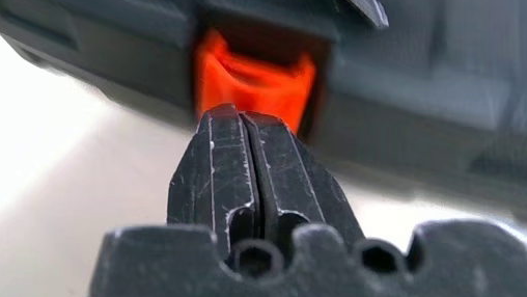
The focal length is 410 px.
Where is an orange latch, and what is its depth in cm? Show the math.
Pixel: (254, 78)
Edges: (195, 70), (308, 98)
Apparent span = sqrt((308 - 195)^2 + (98 - 70)^2) = 116 px
True span ≈ 3.0 cm
Distance = focal length * true span / apparent span = 410 * 3.0 / 116 = 10.6 cm
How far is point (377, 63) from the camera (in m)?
0.092
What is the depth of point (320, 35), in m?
0.094
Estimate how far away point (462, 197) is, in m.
0.102
